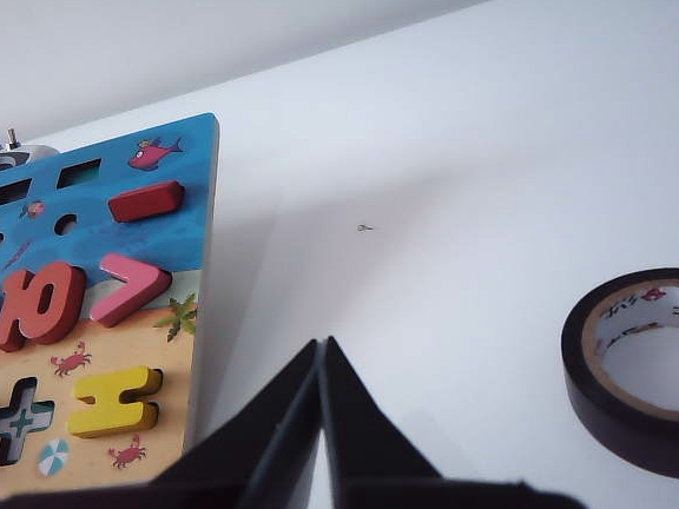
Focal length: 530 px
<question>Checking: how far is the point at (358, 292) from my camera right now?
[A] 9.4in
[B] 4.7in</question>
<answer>A</answer>
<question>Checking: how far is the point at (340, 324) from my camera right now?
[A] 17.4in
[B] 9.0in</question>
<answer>B</answer>
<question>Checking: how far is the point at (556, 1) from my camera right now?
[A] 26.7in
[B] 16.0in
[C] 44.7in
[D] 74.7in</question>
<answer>B</answer>
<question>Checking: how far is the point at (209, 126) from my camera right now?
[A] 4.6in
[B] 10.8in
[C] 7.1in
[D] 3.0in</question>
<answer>B</answer>
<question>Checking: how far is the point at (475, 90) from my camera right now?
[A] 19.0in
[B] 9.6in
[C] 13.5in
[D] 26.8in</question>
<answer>C</answer>
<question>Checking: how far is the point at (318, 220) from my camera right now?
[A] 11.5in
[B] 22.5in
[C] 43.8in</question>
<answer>A</answer>
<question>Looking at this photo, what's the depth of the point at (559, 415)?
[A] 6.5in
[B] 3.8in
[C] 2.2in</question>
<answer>A</answer>
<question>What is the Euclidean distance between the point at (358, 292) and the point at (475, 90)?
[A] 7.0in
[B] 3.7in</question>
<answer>A</answer>
